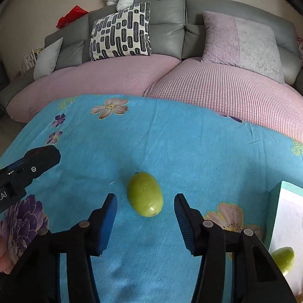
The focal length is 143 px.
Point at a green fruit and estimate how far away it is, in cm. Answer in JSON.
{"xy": [145, 194], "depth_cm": 14.1}
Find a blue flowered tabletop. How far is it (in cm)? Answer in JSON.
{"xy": [192, 144], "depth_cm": 20.5}
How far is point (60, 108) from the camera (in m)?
0.335
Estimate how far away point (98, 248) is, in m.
0.062
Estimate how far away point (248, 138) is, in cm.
19.6
